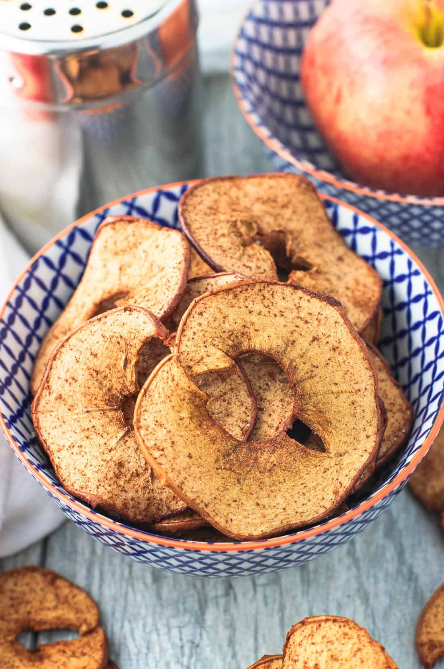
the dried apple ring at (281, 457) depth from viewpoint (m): 0.292
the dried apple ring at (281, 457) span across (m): 0.063
